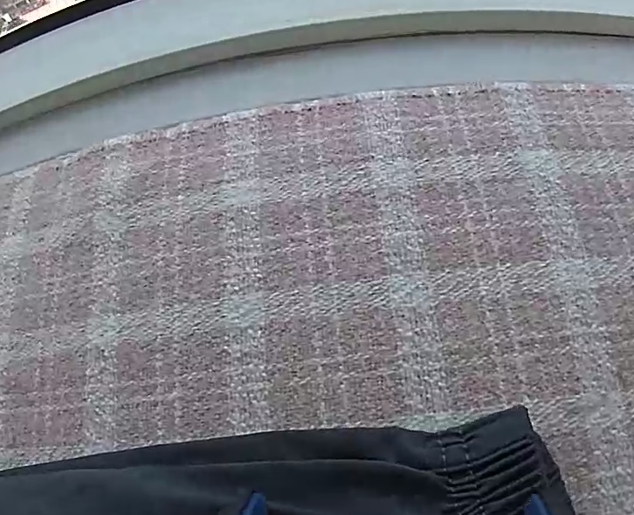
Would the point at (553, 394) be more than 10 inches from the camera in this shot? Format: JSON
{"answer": false}
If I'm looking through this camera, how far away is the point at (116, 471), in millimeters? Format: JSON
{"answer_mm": 151}
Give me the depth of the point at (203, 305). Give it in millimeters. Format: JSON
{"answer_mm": 178}
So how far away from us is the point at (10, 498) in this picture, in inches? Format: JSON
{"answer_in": 5.9}
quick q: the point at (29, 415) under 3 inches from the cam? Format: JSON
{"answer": false}
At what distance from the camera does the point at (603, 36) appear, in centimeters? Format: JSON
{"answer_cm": 21.0}
